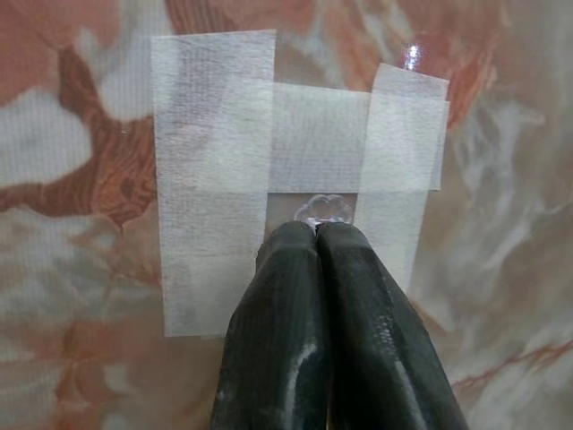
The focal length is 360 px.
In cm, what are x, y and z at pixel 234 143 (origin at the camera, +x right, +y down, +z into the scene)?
(-1.6, -2.0, 10.9)

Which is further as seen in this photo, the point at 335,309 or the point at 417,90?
the point at 417,90

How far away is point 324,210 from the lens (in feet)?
0.414

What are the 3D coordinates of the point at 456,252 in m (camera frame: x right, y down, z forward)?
(0.073, 0.018, 0.158)

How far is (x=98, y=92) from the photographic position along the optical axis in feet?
0.308

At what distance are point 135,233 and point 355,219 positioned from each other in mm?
74

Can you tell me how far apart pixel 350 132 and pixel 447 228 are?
0.211 ft

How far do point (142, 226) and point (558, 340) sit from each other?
0.242 meters

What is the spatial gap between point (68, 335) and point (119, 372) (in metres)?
0.022

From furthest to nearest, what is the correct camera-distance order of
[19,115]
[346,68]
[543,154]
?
[543,154]
[346,68]
[19,115]

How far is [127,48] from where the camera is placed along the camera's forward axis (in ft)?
0.304

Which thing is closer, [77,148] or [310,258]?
[310,258]

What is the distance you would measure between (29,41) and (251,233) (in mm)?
76

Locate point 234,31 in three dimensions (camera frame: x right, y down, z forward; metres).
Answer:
(-0.014, -0.049, 0.100)

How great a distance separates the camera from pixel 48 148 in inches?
3.71

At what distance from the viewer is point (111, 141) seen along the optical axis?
98 mm

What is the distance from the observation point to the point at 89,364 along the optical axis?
11.7cm

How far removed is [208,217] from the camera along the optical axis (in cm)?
11.3

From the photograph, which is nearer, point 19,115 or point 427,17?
point 19,115

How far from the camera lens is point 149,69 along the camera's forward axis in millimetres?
96

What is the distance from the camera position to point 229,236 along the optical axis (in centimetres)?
11.8

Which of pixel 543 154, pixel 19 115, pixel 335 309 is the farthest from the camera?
pixel 543 154

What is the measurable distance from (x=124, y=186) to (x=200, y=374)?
74 mm
